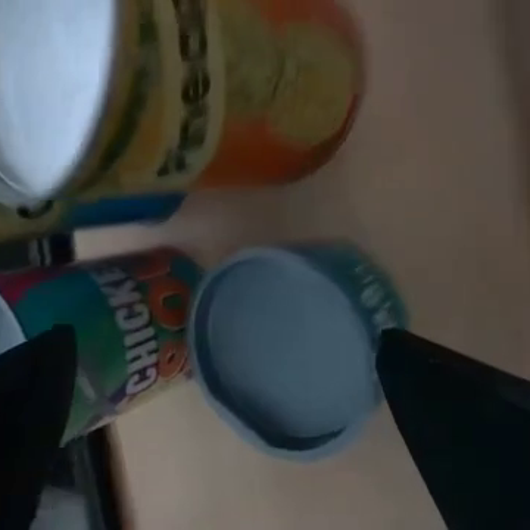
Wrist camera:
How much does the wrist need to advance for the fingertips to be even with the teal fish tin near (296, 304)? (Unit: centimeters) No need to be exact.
About 3 centimetres.

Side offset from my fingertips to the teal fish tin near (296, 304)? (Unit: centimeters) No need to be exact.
Just about 2 centimetres right.

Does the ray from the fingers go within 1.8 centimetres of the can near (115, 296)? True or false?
False.

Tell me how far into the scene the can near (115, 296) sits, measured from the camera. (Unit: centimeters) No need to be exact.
Close to 15 centimetres.

